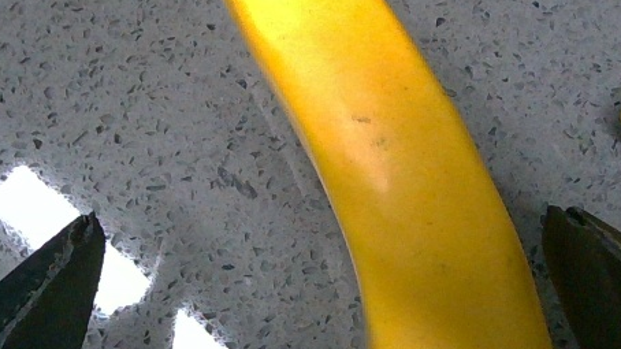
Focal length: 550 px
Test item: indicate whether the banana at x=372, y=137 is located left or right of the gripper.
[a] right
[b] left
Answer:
a
